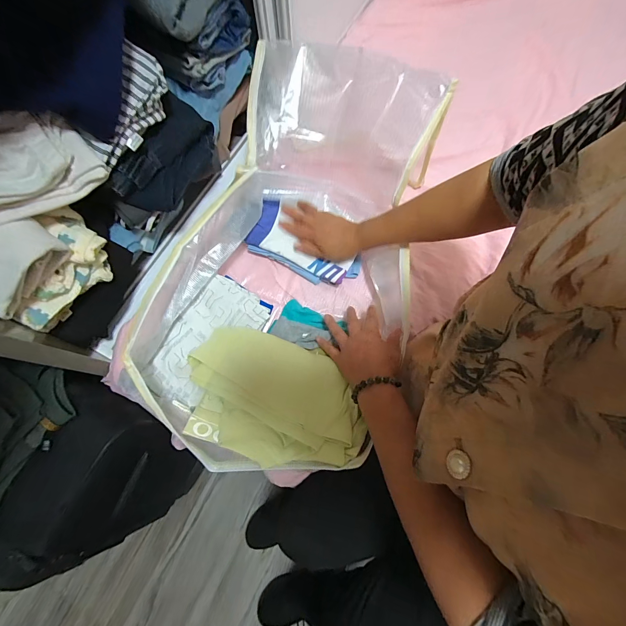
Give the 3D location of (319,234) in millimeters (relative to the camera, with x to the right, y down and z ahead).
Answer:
(10, -134, 530)

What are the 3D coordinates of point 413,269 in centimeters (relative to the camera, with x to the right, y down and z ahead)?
(18.9, -8.3, 58.5)

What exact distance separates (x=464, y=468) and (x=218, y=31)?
0.750m

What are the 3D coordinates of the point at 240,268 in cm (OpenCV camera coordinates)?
(-14.0, -8.5, 59.4)

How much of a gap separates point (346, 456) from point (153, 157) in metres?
0.548

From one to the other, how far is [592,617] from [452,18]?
1.187 metres

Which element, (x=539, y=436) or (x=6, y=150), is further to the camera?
(x=6, y=150)

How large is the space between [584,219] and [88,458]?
1.874 ft

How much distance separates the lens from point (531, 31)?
82.8 centimetres

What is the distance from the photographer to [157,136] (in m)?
0.513

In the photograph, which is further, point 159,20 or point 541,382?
point 159,20

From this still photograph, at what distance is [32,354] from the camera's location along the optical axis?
38.5 centimetres

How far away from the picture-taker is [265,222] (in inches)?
22.62

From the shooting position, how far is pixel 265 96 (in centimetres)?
53.3

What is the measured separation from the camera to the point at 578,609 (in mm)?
164

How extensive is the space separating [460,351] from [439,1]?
42.87 inches

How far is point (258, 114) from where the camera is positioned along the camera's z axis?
53.1 cm

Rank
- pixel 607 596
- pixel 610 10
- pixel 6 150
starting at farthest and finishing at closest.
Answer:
pixel 610 10
pixel 6 150
pixel 607 596

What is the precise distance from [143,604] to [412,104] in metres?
1.345

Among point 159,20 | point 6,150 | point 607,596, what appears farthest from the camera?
point 159,20

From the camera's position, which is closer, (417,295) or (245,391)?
(245,391)

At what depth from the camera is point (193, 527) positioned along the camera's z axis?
92.8 centimetres

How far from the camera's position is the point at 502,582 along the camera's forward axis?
23.7cm
